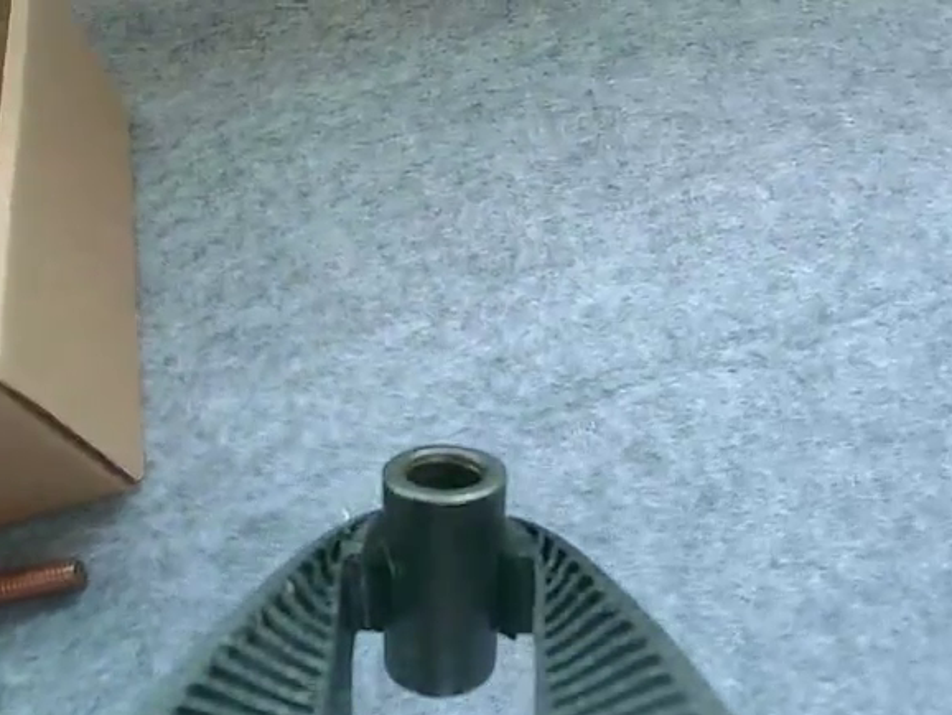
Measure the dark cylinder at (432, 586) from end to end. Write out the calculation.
Actual size ≈ 3.8 cm
Edges: (425, 694), (443, 447)
Apparent size = √((443 − 425)² + (694 − 447)²) = 248 px
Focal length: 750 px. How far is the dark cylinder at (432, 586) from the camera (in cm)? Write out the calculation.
Distance from the camera = focal length × actual size / apparent size = 750 × 3.8 / 248 = 11.5 cm
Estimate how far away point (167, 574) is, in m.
0.21
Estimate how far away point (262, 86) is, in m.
0.31
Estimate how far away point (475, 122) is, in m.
0.28
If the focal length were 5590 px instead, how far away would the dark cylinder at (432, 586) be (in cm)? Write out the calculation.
Distance from the camera = focal length × actual size / apparent size = 5590 × 3.8 / 248 = 85.7 cm
